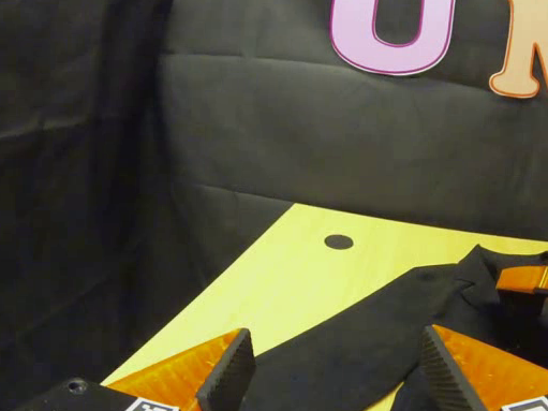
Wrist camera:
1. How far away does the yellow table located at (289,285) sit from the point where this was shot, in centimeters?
45.2 centimeters
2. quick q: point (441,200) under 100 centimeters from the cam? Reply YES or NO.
YES
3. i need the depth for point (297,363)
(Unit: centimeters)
31.8 centimeters
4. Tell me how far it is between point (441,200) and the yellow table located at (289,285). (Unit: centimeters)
43.4 centimeters
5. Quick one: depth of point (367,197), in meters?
0.738 meters
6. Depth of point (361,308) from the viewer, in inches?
15.7 inches
